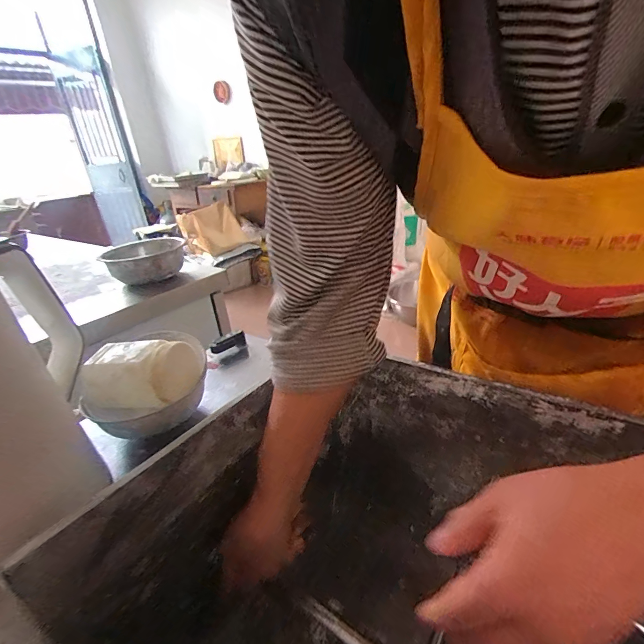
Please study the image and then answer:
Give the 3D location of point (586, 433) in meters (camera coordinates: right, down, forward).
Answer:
(0.247, 0.104, 0.336)

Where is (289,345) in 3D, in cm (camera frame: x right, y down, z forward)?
(-3.2, 2.3, 35.4)

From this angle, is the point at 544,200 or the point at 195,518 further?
the point at 195,518

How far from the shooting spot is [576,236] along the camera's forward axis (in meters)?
0.185

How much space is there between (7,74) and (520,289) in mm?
2743

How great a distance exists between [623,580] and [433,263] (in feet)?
1.106

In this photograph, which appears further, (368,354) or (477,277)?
(368,354)

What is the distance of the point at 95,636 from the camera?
30.5cm

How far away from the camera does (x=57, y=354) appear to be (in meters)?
0.405

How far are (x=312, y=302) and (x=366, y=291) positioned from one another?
5.3 cm

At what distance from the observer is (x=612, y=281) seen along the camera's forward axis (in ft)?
0.709

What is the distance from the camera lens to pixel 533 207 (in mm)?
178

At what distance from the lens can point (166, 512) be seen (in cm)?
33.9

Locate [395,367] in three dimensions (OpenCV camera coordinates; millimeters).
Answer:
(90, 56, 438)

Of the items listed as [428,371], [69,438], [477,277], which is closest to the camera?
[477,277]

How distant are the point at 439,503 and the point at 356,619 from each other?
0.864 feet

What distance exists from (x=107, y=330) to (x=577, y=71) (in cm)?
80.8

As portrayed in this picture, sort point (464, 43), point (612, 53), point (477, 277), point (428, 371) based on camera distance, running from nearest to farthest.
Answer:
point (612, 53) → point (464, 43) → point (477, 277) → point (428, 371)

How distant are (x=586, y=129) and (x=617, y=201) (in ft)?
0.133

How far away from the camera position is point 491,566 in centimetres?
19.6

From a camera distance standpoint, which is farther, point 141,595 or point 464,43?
point 141,595

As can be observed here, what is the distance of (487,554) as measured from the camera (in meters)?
0.202

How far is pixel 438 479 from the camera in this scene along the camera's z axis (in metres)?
0.468
